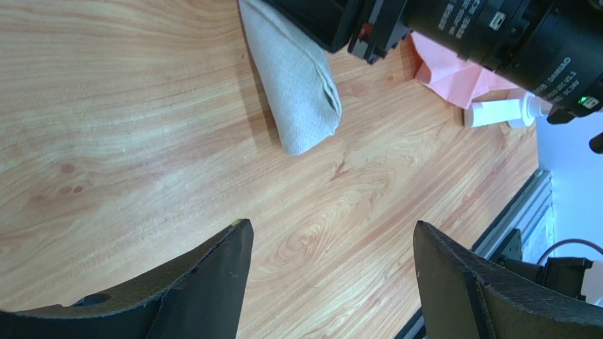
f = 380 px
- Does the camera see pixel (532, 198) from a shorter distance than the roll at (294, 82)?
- no
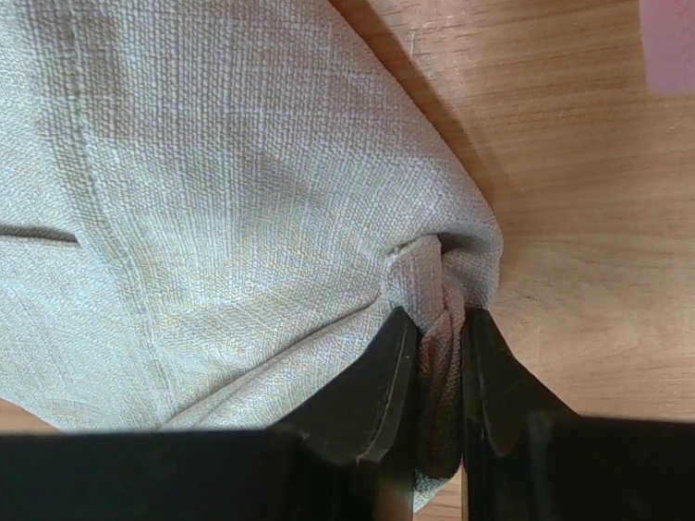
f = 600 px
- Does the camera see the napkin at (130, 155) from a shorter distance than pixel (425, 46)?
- no
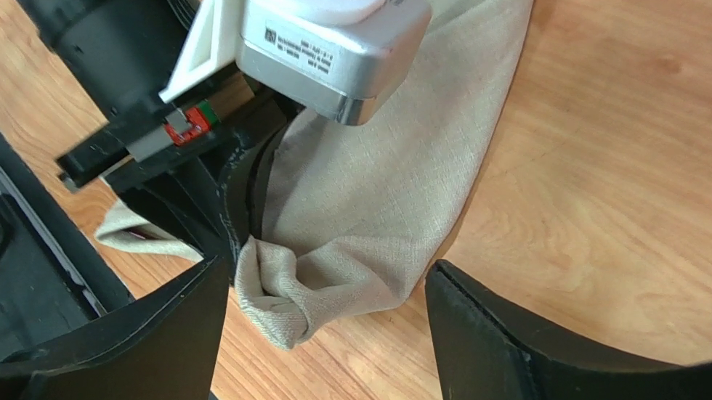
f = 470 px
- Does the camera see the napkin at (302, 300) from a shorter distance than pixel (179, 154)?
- no
